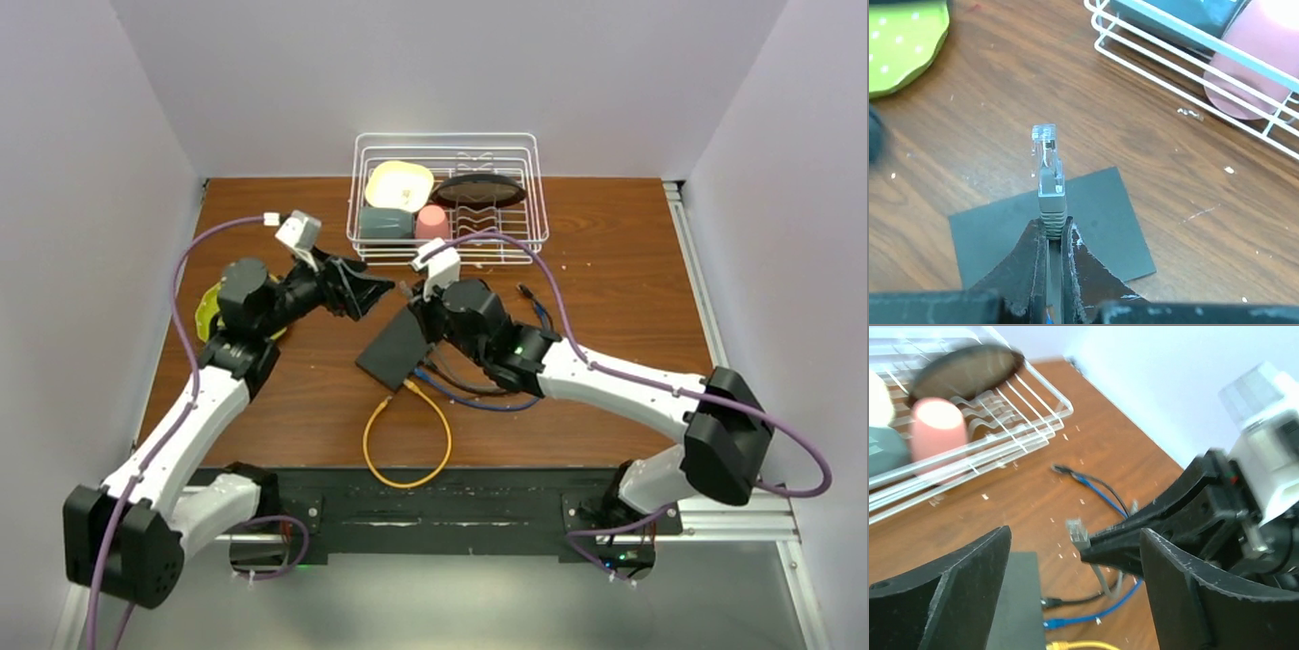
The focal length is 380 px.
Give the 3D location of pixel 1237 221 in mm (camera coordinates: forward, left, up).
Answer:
(354, -140, -55)

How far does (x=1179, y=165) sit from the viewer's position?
37.6 centimetres

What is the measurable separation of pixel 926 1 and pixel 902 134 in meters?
0.296

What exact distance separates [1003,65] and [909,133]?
12.5cm

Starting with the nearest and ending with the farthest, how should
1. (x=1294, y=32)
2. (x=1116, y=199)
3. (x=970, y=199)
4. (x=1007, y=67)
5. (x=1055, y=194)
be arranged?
(x=1055, y=194), (x=1294, y=32), (x=1116, y=199), (x=970, y=199), (x=1007, y=67)

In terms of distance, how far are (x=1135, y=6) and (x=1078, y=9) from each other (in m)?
0.164

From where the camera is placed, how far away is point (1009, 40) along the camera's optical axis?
17.11 inches

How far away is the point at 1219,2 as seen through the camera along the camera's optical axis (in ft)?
1.129

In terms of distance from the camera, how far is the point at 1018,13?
0.451m

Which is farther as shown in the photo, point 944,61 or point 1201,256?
point 944,61

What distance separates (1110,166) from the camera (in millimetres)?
374

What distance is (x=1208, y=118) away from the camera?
1.303 feet

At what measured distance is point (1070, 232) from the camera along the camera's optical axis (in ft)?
0.413

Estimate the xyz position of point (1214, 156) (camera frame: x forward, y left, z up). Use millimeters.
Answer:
(380, -126, 5)

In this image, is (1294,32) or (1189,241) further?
(1189,241)

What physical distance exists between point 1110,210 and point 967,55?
0.244 m

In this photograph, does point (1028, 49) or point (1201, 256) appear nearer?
point (1201, 256)

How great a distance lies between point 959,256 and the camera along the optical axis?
31.3 centimetres

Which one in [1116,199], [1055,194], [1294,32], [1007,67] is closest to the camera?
[1055,194]

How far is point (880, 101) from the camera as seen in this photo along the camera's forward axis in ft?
1.318

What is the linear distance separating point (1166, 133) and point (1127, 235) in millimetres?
122

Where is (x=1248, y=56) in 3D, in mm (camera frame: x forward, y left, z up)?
(286, -119, 76)

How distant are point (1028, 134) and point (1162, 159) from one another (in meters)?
0.135
